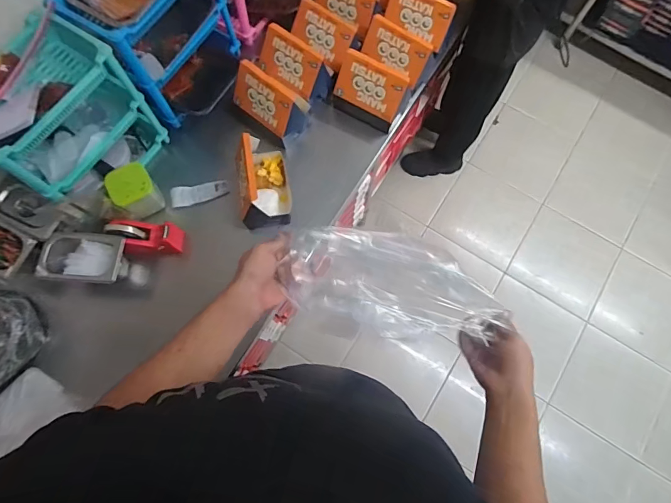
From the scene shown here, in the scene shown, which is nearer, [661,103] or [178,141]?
[178,141]

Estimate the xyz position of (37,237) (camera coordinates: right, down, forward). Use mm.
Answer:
(-665, -31, 901)

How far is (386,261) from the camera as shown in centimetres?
62.4

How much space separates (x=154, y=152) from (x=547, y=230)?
1646mm

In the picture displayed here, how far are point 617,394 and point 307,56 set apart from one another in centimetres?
176.3

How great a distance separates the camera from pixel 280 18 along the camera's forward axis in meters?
1.18

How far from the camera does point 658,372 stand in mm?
1578

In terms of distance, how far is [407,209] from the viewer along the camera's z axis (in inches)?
73.65

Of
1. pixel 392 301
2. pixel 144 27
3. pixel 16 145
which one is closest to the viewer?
pixel 392 301

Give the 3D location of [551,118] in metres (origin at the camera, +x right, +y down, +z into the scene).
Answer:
(1.054, -0.648, 1.979)

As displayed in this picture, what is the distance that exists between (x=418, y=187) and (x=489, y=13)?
0.88 m

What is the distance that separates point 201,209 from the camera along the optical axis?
1060 millimetres

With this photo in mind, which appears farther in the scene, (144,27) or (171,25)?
(171,25)

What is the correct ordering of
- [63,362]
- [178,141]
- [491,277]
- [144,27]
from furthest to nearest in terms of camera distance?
1. [491,277]
2. [178,141]
3. [63,362]
4. [144,27]

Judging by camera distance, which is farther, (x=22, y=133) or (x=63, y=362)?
(x=63, y=362)

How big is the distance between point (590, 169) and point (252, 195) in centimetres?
172.3

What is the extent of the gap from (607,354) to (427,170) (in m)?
1.09

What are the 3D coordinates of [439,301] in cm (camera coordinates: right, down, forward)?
(15.6, 7.5, 60.7)

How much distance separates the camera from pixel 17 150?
0.74 metres

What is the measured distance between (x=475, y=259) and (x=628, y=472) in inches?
38.80

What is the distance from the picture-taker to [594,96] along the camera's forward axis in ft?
6.32

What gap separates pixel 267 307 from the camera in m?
0.57

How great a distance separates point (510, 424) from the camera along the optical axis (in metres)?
0.54
